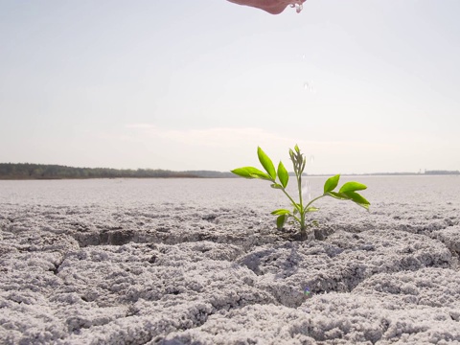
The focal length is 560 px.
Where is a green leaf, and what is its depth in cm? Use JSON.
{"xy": [250, 172], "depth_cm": 65.9}
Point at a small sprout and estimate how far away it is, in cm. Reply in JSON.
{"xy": [298, 172], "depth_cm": 66.7}
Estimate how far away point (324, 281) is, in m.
0.498
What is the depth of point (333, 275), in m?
0.508
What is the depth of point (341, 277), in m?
0.508
